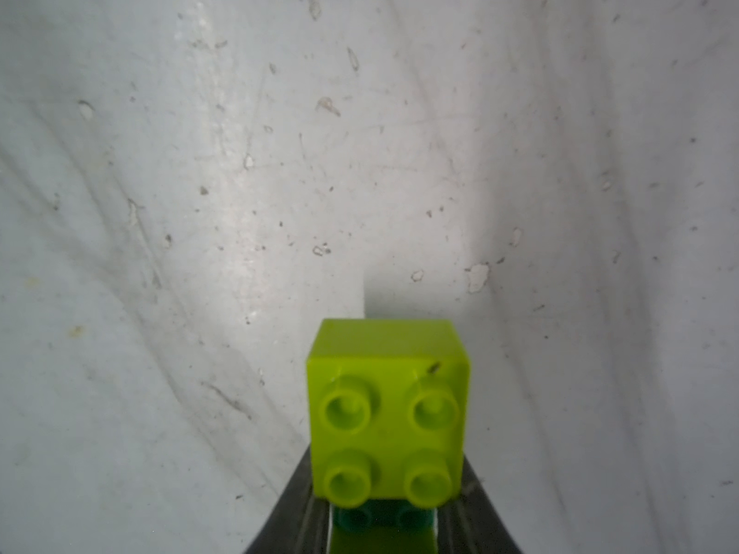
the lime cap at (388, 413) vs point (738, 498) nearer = The lime cap at (388, 413).
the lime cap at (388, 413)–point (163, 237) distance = 7.9 cm.
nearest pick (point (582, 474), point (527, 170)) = Point (527, 170).
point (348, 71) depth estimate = 8.1 cm.
